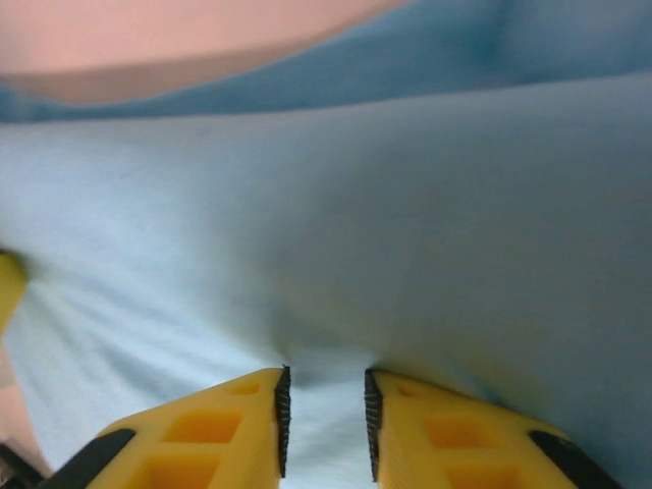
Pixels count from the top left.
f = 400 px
The surface at (304, 283) and the surface at (116, 313): which of them is farther from the lens?
Answer: surface at (116, 313)
The surface at (425, 402) and the surface at (173, 281): which of them is farther from the lens?
Answer: surface at (173, 281)
The surface at (319, 273) and the surface at (114, 427): which of them is farther from the lens?
Answer: surface at (319, 273)
How far away does the surface at (325, 436) sit from the point where this was shot in cm? Round it. Number only.
Answer: 12
I want to know how far the surface at (425, 402) is from the surface at (116, 313). Report lengths in cm. Round it. Number only.
Answer: 12
